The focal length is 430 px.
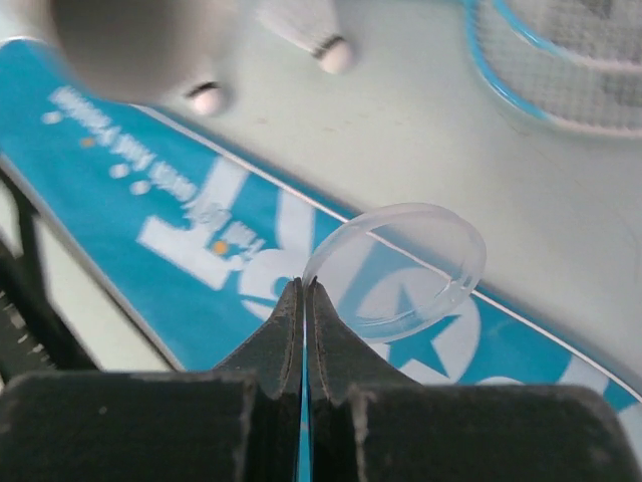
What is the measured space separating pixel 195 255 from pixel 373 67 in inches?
8.48

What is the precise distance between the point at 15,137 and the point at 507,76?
0.420 meters

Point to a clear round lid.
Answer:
(402,266)

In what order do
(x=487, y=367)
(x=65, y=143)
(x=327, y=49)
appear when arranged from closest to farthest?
(x=487, y=367) < (x=327, y=49) < (x=65, y=143)

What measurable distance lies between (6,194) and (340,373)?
438 mm

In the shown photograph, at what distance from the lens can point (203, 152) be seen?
356 millimetres

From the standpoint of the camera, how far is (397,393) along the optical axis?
0.033 metres

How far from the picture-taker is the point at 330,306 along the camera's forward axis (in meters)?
0.119

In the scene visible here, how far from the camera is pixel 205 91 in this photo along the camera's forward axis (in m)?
0.356

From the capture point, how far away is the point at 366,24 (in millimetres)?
366

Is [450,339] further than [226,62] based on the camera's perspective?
No

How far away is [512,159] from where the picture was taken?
0.345 meters

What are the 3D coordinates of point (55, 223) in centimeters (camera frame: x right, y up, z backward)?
(-23.2, 1.5, -37.0)

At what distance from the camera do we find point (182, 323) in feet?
1.149

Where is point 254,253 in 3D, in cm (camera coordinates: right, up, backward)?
(-5.4, -1.0, -34.8)

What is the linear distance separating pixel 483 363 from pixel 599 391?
0.080 metres

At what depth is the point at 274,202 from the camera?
1.143ft

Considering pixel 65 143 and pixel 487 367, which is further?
pixel 65 143
